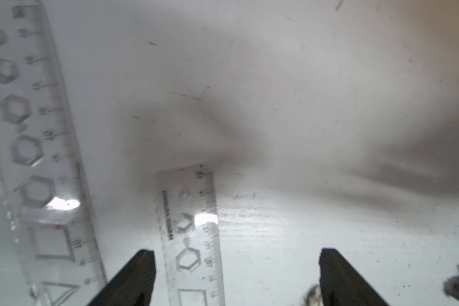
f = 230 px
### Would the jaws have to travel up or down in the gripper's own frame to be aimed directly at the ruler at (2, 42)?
up

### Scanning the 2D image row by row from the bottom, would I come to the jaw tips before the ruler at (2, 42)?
yes

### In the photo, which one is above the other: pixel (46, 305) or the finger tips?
the finger tips

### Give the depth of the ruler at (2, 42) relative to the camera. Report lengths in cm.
9.4 cm

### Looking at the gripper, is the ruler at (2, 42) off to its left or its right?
left

